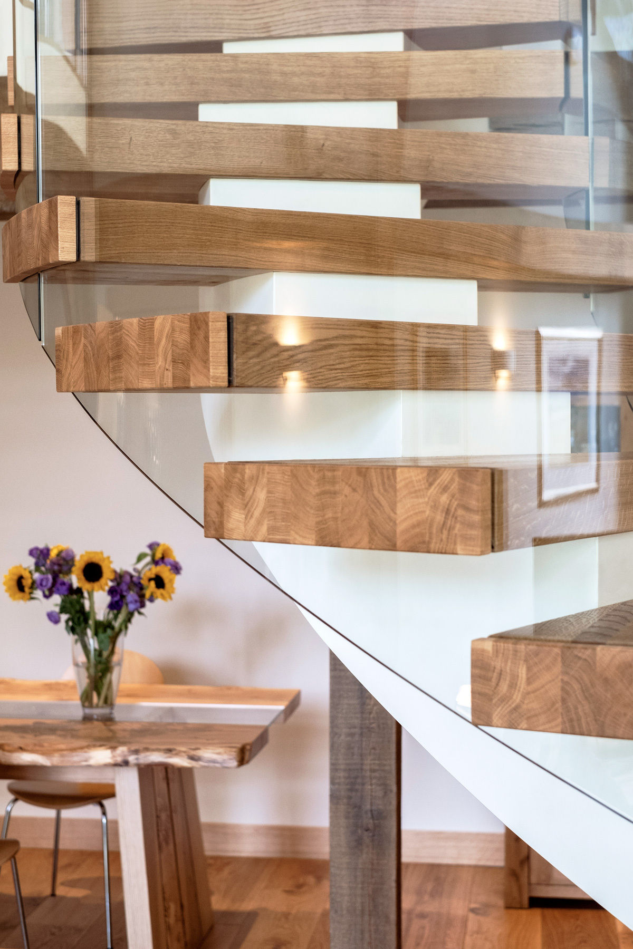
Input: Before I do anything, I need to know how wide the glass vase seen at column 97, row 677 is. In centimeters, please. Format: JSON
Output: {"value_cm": 12.6}
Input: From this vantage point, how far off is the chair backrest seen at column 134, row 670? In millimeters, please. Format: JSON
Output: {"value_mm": 4697}
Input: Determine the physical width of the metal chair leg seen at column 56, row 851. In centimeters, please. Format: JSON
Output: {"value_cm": 1.9}
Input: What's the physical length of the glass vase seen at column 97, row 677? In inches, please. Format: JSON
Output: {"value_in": 9.1}
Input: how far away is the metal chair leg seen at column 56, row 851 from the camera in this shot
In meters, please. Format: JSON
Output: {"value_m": 4.731}
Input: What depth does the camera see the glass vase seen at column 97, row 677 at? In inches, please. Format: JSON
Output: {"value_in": 163.0}
